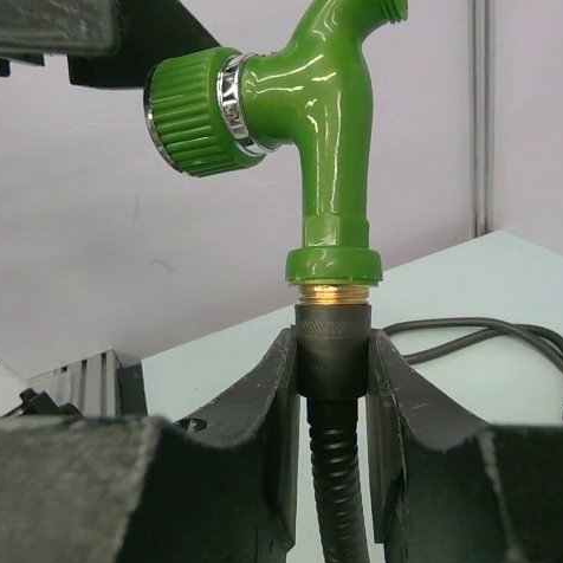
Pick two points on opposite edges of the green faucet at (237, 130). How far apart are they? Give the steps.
Physical size ≈ 6.8 cm
Edge pixels: (148, 122), (369, 144)
Size in the image = √((369 - 148)² + (144 - 122)²) = 222 px
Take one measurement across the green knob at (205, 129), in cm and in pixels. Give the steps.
Physical size ≈ 3.5 cm
Edge pixels: (187, 56), (217, 173)
Size in the image = √((217 - 187)² + (173 - 56)²) = 121 px
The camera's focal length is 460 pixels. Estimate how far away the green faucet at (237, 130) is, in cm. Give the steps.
Depth = focal length × physical size / size in the image = 460 × 6.8 / 222 = 14.1 cm
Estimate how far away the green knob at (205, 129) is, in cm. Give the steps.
Depth = focal length × physical size / size in the image = 460 × 3.5 / 121 = 13.3 cm
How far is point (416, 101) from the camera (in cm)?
79.4
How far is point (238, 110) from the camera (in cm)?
13.5
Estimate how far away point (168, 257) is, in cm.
72.6
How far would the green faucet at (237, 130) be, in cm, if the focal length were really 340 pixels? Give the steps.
Depth = focal length × physical size / size in the image = 340 × 6.8 / 222 = 10.4 cm
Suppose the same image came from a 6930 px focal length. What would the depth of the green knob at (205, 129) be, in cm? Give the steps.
Depth = focal length × physical size / size in the image = 6930 × 3.5 / 121 = 200.5 cm
